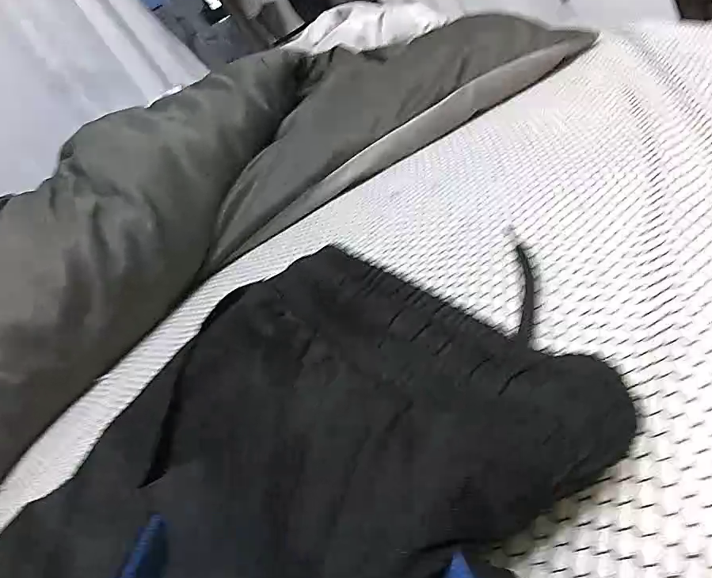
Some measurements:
[request] Let me know the depth of the point at <580, 446>. (Unit: meters)
[reply] 0.141 meters
[request] How far does the point at <703, 391> lie from the point of view of this shot? (Unit: meters)
[reply] 0.162 meters
[request] Compare the depth of the point at <108, 232> and the point at <385, 19>. Which is farther?
[reply] The point at <385, 19>
[request] Work out how far the point at <485, 212> is from the point at <580, 446>. (Unit: meters)
[reply] 0.219 meters
[request] Which of the two, the point at <485, 212> or the point at <43, 6>, is further from the camera?
[reply] The point at <43, 6>
[request] From the camera's point of view, is the point at <562, 166> more than 0.2 meters away?
[reply] Yes
